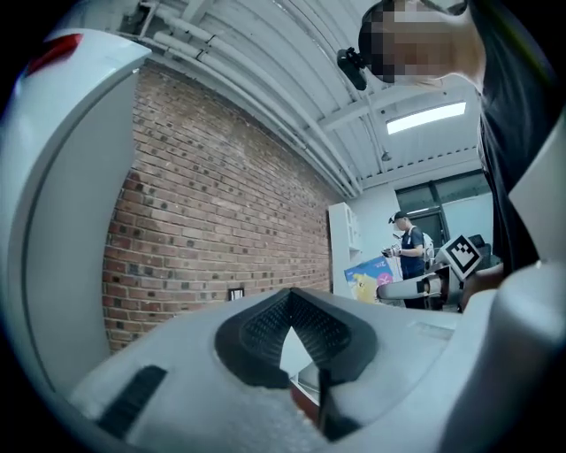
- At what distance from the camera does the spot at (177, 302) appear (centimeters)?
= 52.3
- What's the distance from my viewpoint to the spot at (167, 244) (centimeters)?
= 55.7
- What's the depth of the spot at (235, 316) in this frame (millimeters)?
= 61
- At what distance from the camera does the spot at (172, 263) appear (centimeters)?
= 55.9
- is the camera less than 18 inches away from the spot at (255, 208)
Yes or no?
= no
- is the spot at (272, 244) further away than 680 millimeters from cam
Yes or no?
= yes
